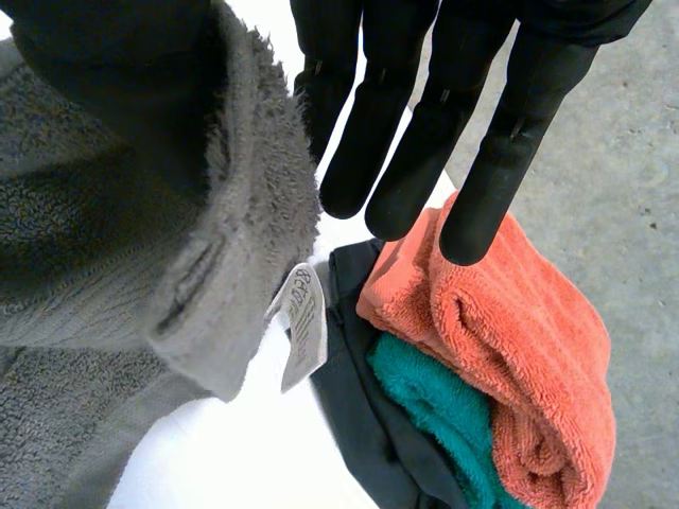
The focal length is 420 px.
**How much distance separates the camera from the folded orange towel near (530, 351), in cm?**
21.5 cm.

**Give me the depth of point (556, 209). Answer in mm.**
603 mm.

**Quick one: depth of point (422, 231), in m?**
0.362 m.

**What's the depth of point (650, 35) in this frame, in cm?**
47.5 cm.

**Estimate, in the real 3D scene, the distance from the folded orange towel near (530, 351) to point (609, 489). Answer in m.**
0.797 m.

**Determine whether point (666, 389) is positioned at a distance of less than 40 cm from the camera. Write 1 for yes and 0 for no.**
0

